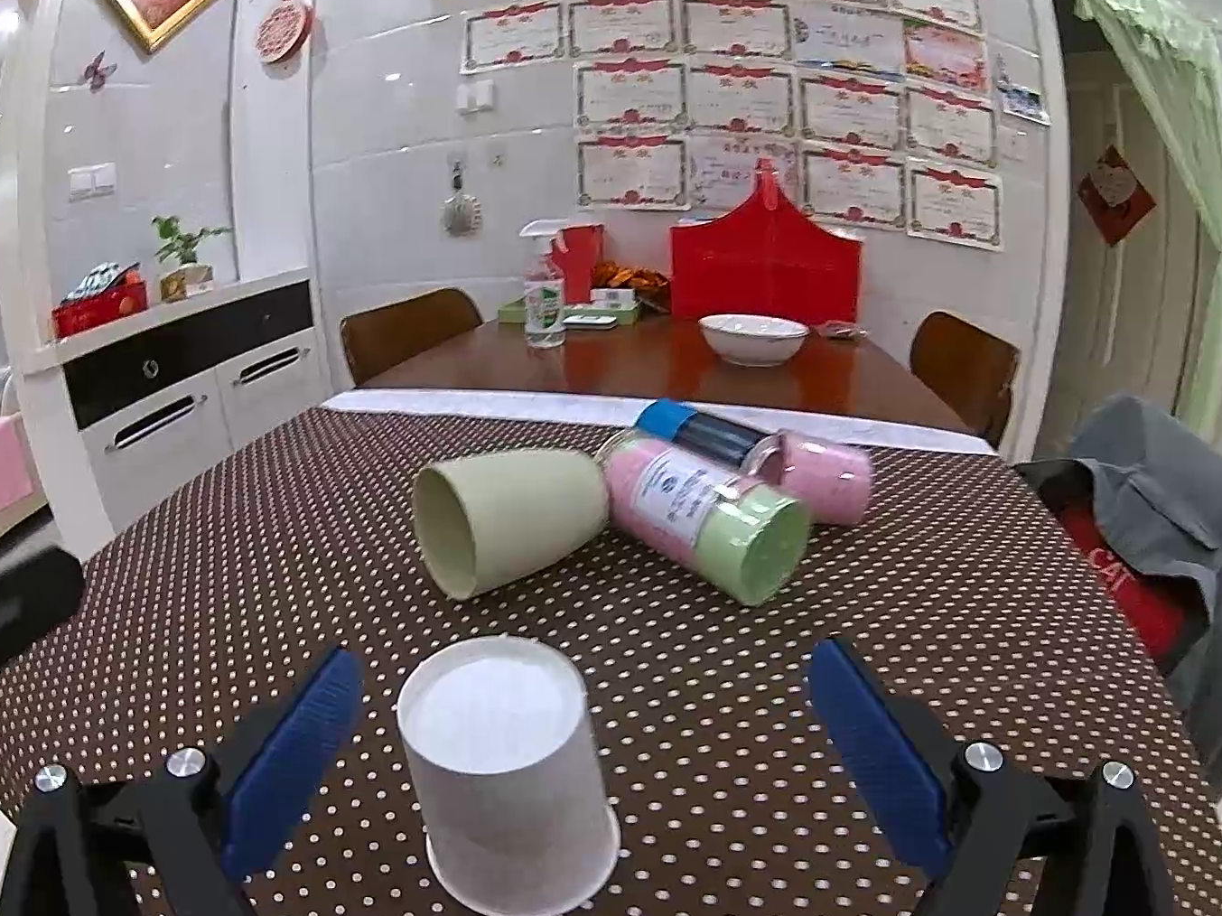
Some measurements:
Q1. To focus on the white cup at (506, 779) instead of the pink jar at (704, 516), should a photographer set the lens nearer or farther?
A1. Nearer.

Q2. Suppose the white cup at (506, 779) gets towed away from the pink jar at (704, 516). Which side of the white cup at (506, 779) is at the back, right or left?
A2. Right.

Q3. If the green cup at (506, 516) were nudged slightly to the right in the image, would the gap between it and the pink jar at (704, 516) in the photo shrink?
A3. Yes.

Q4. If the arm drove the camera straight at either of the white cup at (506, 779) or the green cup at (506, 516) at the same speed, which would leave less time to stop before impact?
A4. The white cup.

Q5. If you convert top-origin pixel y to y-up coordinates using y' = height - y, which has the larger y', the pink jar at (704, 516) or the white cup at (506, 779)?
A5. The pink jar.

